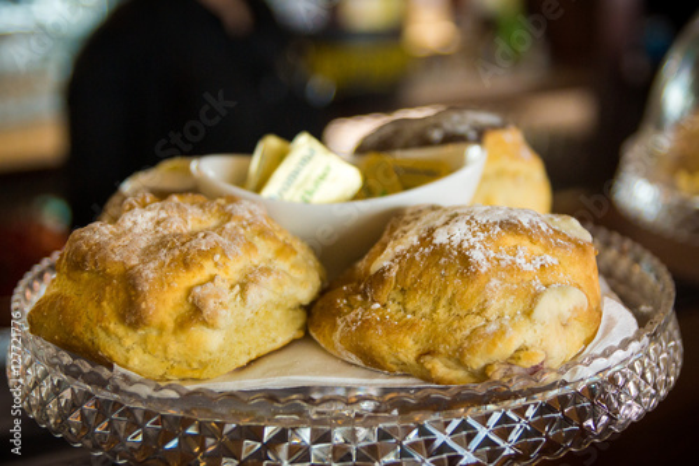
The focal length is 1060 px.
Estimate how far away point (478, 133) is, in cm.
44.2
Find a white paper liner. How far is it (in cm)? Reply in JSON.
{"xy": [337, 371], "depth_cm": 33.0}
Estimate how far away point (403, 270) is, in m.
0.337
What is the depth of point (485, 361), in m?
0.311
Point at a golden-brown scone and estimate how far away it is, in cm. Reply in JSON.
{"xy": [179, 287], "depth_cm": 32.3}
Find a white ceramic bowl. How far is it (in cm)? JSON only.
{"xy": [347, 217], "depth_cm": 38.0}
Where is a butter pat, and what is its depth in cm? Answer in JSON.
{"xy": [312, 175], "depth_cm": 39.5}
